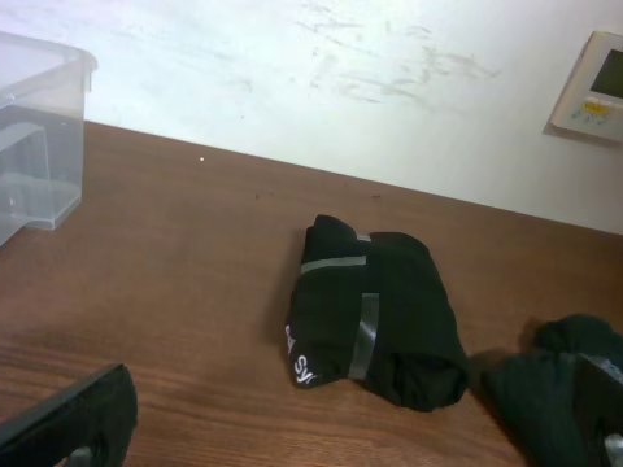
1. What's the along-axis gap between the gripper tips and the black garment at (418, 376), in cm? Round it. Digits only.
15
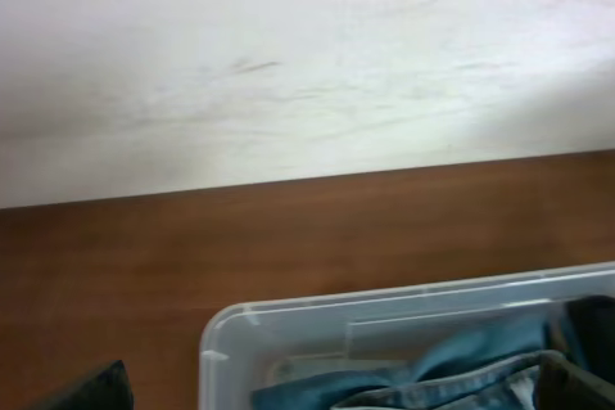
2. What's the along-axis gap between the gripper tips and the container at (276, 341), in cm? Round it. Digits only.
19
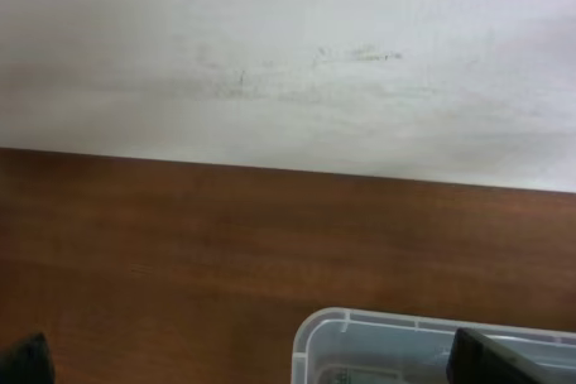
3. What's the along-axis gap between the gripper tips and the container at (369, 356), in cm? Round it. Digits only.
16
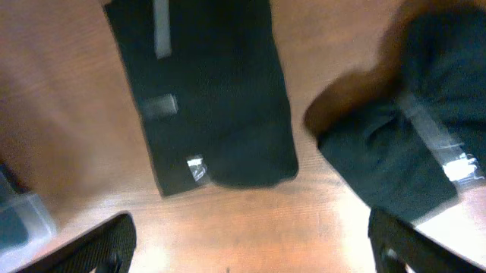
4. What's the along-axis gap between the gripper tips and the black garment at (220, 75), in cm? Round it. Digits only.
14
